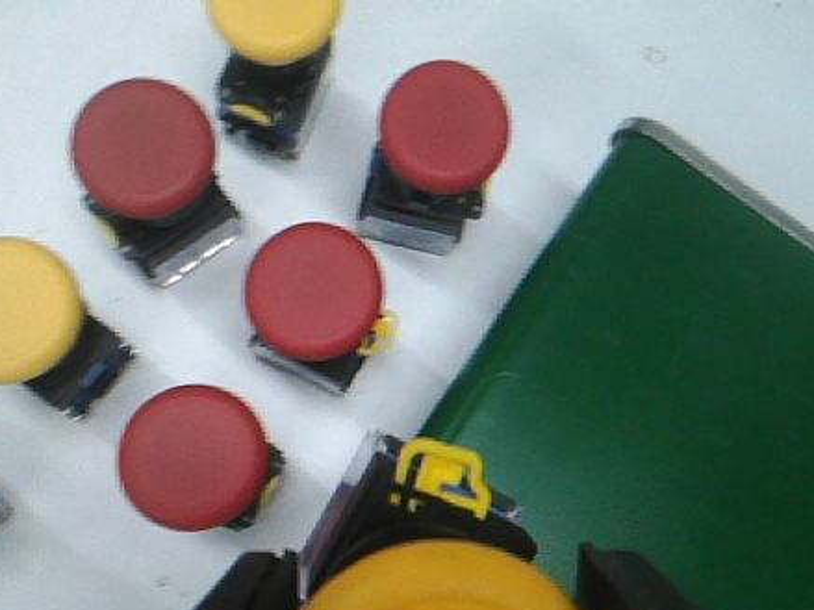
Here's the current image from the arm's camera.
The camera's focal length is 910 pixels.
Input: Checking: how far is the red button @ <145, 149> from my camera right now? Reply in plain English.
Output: Depth: 245 mm.
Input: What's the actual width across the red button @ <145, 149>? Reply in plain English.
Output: The red button @ <145, 149>: about 37 mm.
